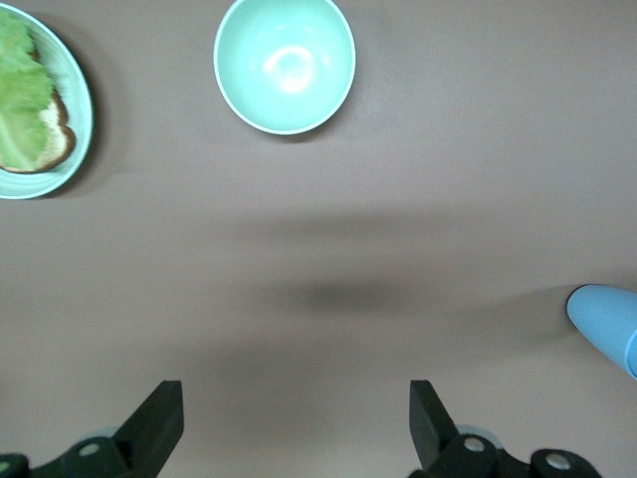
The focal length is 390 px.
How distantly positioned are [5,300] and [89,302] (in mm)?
108

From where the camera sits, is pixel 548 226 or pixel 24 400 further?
pixel 24 400

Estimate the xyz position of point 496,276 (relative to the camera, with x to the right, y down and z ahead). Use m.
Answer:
(0.207, 0.039, 0.457)

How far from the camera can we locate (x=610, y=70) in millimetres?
402

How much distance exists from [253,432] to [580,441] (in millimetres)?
434

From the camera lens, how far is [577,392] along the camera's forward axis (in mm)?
488

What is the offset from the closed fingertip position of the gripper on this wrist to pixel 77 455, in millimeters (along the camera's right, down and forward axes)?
(-54, -6, -63)

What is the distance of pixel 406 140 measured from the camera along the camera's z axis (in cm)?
42.5

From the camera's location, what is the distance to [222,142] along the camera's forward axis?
43.3cm

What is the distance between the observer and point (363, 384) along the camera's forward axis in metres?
0.495

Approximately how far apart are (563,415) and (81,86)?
2.289ft

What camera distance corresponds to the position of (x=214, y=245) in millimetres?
459

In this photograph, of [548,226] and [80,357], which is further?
[80,357]

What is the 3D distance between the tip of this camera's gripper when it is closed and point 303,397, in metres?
0.366

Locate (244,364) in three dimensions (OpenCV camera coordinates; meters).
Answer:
(-0.099, 0.156, 0.494)

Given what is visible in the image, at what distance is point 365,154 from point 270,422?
0.367 m

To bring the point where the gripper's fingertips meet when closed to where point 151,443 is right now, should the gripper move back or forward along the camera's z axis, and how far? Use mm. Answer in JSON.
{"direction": "back", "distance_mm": 42}

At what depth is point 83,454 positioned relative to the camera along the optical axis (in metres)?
0.101

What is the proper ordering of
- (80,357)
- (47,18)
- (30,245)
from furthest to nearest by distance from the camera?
1. (80,357)
2. (30,245)
3. (47,18)

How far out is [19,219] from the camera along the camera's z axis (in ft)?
1.510

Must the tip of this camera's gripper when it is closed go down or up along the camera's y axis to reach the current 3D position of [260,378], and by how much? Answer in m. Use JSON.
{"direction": "down", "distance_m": 0.113}

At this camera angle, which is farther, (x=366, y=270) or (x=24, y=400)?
(x=24, y=400)

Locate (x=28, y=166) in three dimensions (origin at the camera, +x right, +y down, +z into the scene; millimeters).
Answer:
(-298, -78, 388)

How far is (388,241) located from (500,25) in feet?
0.833

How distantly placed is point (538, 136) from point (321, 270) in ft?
0.931

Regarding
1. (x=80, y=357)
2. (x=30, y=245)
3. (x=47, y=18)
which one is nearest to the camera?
(x=47, y=18)

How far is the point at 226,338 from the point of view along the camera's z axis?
1.595 feet
